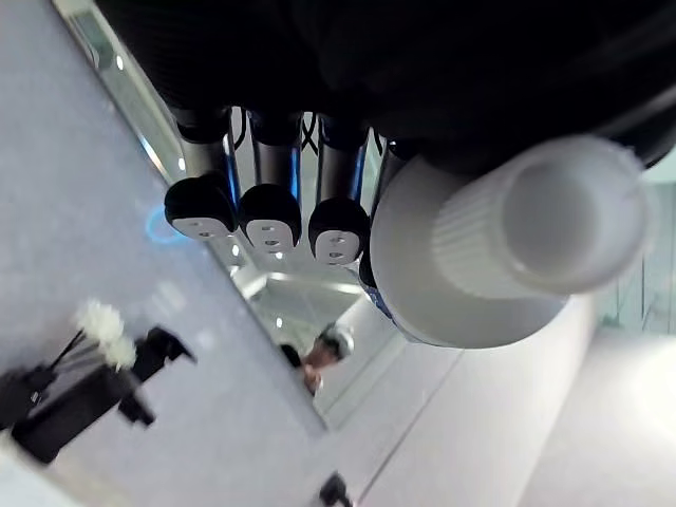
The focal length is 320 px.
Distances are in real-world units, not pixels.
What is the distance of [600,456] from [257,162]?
4.587 ft

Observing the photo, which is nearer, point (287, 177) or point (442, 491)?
point (287, 177)

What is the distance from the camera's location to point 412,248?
7.8 cm

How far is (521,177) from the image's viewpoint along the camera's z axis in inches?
2.06

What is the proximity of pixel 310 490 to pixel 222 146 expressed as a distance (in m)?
0.65

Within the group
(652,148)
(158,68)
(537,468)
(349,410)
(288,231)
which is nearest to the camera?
(652,148)

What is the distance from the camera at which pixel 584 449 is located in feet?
3.40

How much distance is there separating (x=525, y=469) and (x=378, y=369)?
778 millimetres

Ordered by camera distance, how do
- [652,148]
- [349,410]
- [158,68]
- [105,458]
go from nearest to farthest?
[652,148]
[158,68]
[105,458]
[349,410]

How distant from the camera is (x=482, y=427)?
35.92 inches

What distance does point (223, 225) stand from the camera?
0.372ft

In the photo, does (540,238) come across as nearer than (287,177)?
Yes

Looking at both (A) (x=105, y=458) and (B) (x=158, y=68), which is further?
(A) (x=105, y=458)

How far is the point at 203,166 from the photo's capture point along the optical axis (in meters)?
0.11

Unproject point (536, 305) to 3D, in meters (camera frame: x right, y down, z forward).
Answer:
(0.044, 0.011, 0.074)

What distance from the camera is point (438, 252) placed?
0.238 ft

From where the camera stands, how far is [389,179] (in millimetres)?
85

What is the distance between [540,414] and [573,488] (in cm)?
22.3

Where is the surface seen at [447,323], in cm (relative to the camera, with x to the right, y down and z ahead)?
(2.6, 1.6, 8.1)

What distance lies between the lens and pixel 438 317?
0.266 ft

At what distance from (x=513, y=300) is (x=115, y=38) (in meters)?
0.52

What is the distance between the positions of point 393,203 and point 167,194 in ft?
0.27

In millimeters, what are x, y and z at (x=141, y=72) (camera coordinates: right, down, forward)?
(-258, -237, 398)
